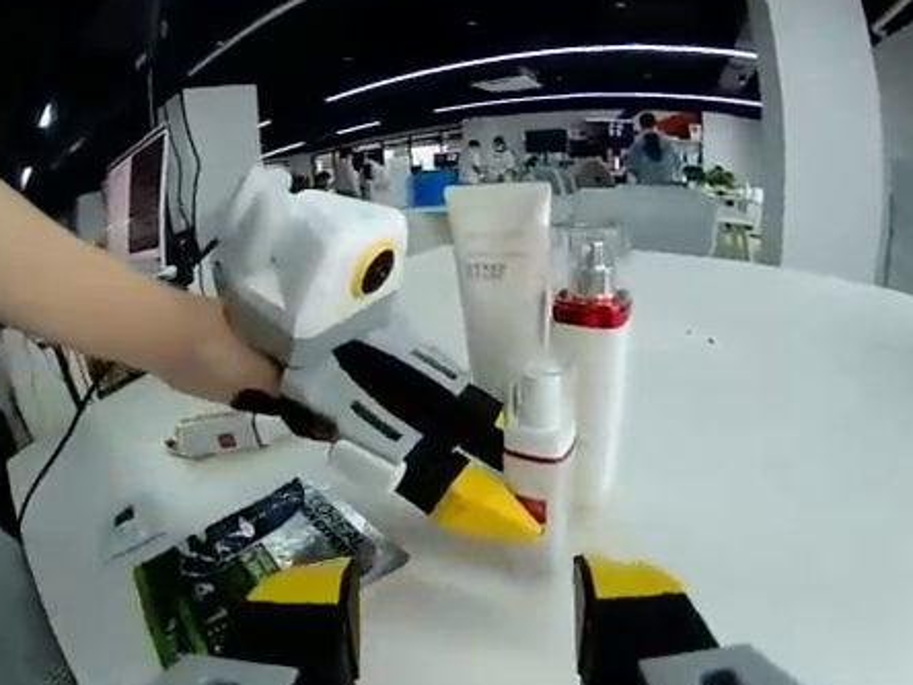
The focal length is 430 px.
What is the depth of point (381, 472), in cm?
17.2
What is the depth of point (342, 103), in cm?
485.8
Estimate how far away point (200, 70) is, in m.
3.11
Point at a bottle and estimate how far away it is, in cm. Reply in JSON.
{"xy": [591, 307], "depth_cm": 20.1}
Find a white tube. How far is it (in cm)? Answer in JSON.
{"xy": [500, 221], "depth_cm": 21.7}
